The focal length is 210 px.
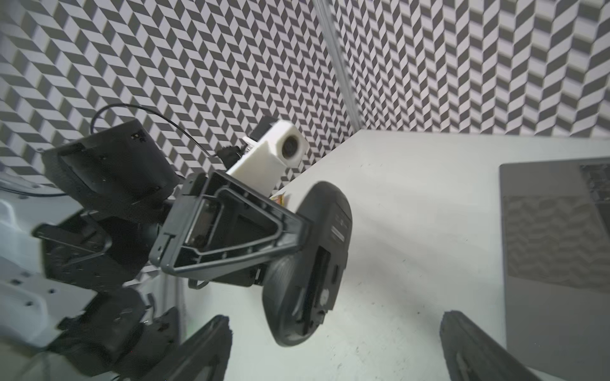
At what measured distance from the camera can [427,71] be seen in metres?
0.501

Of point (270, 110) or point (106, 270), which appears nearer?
point (106, 270)

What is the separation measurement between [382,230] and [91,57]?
0.627m

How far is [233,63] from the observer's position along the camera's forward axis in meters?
0.561

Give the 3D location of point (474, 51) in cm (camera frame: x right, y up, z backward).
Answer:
(31.8, 26.2, -41.6)

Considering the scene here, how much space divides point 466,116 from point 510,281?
0.388 meters

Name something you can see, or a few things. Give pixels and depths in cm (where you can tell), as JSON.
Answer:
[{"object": "grey laptop", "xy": [554, 247], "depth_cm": 23.2}, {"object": "mouse", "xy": [310, 264]}]

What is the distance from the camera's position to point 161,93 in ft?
1.618

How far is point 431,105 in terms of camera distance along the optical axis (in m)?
0.535

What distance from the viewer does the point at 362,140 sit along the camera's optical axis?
683 mm

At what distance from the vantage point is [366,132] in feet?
2.337

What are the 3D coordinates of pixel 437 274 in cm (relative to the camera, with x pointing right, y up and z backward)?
(15.8, -9.3, -26.8)

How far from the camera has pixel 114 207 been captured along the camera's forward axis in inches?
6.36

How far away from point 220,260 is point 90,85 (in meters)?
0.547

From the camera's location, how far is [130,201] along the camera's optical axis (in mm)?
165

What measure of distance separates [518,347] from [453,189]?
0.232m

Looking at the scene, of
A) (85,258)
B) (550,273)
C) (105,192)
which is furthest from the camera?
(550,273)

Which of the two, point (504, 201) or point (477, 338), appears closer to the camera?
point (477, 338)
